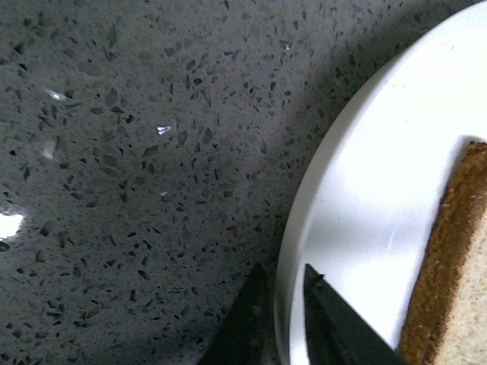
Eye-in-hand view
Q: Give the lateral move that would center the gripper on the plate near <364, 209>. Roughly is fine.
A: Right 3 cm
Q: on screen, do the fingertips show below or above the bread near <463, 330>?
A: Above
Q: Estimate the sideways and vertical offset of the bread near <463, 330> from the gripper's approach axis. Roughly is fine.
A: Right 7 cm, down 4 cm
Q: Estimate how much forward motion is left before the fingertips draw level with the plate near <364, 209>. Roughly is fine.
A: 2 cm
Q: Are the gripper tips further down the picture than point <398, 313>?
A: No
